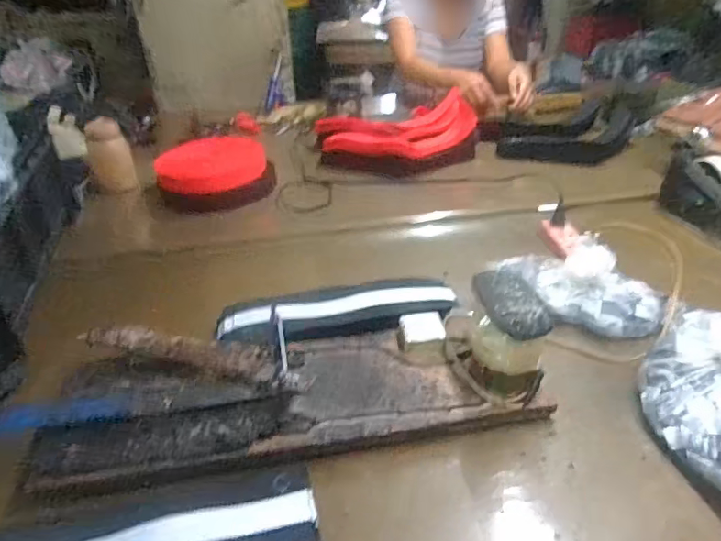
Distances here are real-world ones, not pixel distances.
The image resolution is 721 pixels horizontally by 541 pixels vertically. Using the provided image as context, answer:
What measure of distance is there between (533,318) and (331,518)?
0.847 feet

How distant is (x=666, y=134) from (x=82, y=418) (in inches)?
42.63

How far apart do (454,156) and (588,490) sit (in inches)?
33.61

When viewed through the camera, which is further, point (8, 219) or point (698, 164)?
point (698, 164)

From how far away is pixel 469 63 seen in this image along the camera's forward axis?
1.684 m

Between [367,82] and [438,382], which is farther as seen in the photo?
[367,82]

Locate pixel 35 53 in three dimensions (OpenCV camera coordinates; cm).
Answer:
(-120.5, -80.5, 192.6)

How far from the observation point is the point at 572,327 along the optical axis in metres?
0.671

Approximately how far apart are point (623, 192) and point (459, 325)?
57.4 cm

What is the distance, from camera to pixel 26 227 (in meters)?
0.749

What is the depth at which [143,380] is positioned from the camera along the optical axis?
1.775 feet

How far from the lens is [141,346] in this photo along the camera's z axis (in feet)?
1.862

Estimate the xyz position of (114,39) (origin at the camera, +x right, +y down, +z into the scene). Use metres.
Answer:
(-0.901, -0.846, 1.893)

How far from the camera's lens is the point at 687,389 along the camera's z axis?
0.507m

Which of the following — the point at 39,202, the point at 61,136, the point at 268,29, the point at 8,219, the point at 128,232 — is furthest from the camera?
the point at 268,29

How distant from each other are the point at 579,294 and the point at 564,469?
255 mm

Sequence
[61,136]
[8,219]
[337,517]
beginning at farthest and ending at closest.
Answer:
1. [61,136]
2. [8,219]
3. [337,517]

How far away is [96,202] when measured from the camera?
1.064 meters

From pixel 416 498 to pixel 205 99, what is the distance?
59.47 inches

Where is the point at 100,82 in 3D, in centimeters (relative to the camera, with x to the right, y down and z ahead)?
(-94.9, -68.9, 189.1)

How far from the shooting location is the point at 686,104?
104.2 centimetres

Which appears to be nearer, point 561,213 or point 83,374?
point 83,374

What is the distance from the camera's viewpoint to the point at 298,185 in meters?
1.047
